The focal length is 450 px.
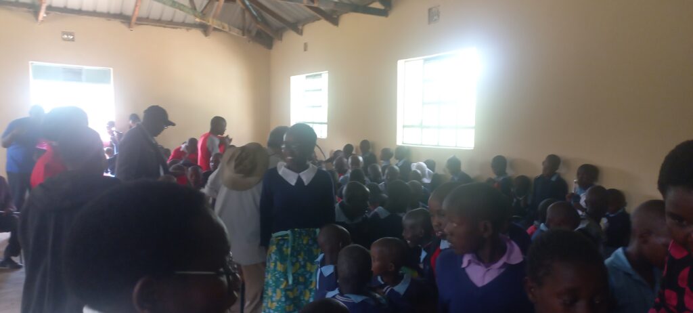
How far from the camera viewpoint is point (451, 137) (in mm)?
6859

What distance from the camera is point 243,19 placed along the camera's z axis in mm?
10375

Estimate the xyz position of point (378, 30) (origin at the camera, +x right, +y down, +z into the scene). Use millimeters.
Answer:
(568, -2218, 7996)

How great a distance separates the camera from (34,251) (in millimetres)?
1678

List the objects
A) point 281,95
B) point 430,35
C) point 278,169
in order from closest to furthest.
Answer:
point 278,169 < point 430,35 < point 281,95

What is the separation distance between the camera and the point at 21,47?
890 centimetres

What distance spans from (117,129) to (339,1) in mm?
5602

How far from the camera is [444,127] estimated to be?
6.96 metres

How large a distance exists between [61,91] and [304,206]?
9.14 m

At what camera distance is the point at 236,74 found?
11406mm

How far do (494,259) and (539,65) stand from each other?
452cm

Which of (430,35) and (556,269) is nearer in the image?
(556,269)

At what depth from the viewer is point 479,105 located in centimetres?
621

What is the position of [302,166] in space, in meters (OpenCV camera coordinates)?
(-0.24, 0.05, 2.51)

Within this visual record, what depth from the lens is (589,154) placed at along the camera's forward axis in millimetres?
5035

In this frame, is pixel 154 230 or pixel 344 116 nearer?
pixel 154 230

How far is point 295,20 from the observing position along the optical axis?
10.2m

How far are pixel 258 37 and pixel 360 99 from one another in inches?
168

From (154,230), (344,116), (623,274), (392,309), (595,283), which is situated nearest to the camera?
(154,230)

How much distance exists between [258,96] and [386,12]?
201 inches

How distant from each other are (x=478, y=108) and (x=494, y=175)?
94cm

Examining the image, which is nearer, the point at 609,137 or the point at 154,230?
the point at 154,230

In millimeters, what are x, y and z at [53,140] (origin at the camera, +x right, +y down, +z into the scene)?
(-1359, -74, 2102)
